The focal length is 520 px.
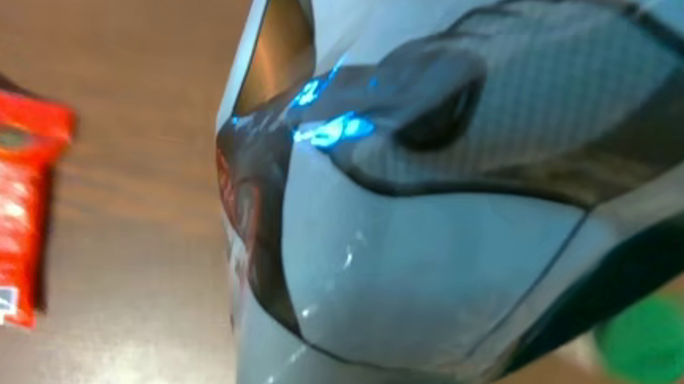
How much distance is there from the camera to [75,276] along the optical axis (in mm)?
378

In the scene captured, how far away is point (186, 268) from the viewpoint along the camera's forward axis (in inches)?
15.27

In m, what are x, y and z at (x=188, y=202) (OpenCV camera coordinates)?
(-0.117, 0.008, 0.389)

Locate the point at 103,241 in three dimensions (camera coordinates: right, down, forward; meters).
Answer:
(-0.179, 0.038, 0.381)

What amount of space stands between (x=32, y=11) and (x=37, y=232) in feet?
0.536

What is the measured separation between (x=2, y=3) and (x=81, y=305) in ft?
0.755

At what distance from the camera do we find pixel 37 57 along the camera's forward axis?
379mm

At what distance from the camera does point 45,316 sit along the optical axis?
375 millimetres

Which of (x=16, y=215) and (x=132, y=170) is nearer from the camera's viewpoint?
(x=16, y=215)

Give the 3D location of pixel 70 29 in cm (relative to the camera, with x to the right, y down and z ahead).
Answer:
(-20.2, -12.1, 38.2)

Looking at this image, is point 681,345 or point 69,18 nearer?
point 69,18

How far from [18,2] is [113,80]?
88 mm

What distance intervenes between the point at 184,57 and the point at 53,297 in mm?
206

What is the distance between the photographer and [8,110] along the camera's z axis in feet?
1.187

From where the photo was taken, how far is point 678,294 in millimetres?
435

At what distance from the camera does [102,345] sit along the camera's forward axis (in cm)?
37.9

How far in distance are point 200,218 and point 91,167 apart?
0.293ft

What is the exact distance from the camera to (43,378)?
0.374m

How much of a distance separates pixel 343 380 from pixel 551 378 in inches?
16.01

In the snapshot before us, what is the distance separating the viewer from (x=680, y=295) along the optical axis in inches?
17.13

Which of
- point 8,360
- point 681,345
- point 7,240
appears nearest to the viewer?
point 7,240

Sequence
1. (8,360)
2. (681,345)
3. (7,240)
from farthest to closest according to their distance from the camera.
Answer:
(681,345), (8,360), (7,240)
